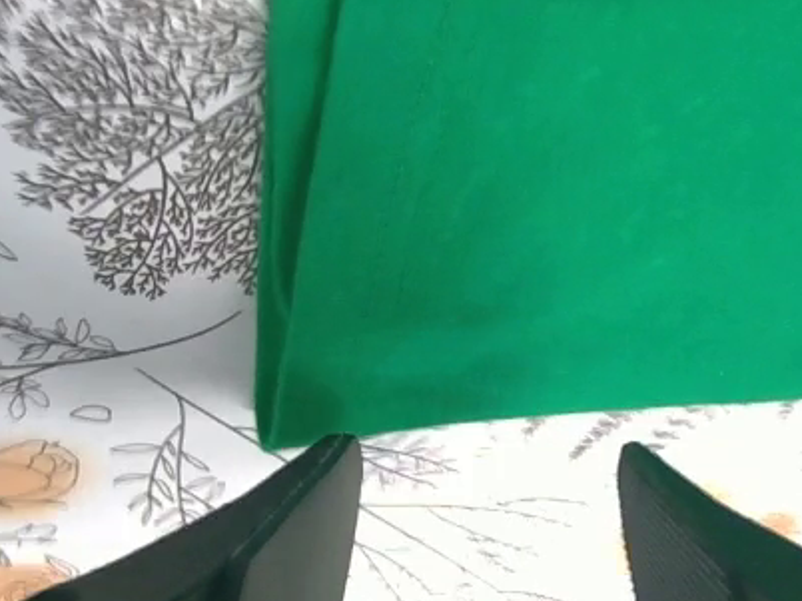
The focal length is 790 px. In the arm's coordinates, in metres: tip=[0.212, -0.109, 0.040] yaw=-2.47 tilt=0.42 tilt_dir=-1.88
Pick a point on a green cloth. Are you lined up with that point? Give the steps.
Green cloth: pixel (689, 136)
Going straight down, the gripper lands at: (442, 376)
Offset right in the image: about 0.052 m
Offset up in the image: about 0.047 m
Image right, in the arm's axes = (cos(yaw), sin(yaw)) = (cos(-2.47), sin(-2.47)) = (-0.783, -0.622)
Image up, in the arm's axes = (-sin(yaw), cos(yaw)) = (0.622, -0.783)
Move = offset right * image right + offset up * image up = 0.052 * (-0.783, -0.622) + 0.047 * (0.622, -0.783) = (-0.011, -0.069) m
New position = tip + move = (0.212, -0.109) + (-0.011, -0.069) = (0.201, -0.178) m
Length of the move = sqrt((-0.011)^2 + (-0.069)^2) = 0.070 m
Lined up (within 0.02 m)? 0.070 >= 0.02, so no
